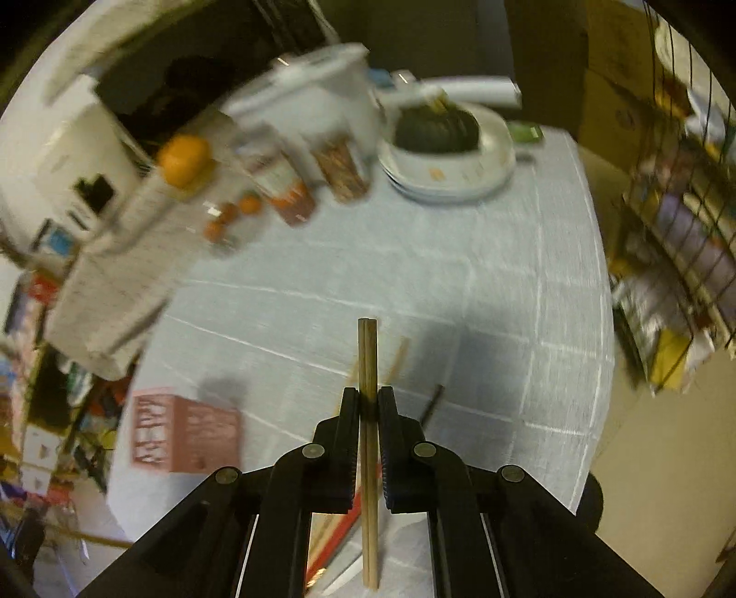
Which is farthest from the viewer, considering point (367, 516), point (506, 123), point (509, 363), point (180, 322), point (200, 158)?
point (180, 322)

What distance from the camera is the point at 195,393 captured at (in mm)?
305

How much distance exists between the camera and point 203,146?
277 millimetres

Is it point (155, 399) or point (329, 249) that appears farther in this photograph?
point (329, 249)

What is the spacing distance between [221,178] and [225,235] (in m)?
0.12

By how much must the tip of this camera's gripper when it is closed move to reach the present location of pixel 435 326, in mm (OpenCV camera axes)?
(59, -33, 126)

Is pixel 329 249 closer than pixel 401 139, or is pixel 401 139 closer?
pixel 401 139

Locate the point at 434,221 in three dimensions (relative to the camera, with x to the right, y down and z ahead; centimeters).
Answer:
(7.6, -11.8, 30.7)

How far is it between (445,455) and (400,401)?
164 mm

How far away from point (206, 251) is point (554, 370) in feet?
1.73

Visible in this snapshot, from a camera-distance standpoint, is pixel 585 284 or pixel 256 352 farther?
pixel 256 352

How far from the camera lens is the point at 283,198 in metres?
0.33

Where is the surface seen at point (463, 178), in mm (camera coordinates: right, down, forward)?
(100, -154, 261)

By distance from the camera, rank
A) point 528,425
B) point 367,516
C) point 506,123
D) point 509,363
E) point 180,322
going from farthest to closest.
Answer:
point 180,322 → point 506,123 → point 509,363 → point 528,425 → point 367,516

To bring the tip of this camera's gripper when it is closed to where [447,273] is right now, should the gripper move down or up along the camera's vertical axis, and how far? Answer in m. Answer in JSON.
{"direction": "up", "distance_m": 0.087}

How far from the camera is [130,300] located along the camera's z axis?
0.52 metres

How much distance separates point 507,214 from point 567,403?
215 mm

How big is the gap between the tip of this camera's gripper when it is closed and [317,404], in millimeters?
144

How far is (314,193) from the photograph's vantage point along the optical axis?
398 millimetres

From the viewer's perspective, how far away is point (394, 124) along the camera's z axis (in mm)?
272

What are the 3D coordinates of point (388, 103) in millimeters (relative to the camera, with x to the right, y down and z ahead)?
(27, -317, 318)

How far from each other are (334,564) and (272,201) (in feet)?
1.36

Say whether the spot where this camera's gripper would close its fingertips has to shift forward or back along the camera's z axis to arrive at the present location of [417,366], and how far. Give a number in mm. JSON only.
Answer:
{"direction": "forward", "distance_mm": 116}

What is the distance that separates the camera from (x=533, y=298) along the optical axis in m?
0.24

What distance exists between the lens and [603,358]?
7.50 inches

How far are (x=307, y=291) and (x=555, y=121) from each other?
73.4 cm

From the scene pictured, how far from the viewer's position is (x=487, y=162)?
0.807 ft
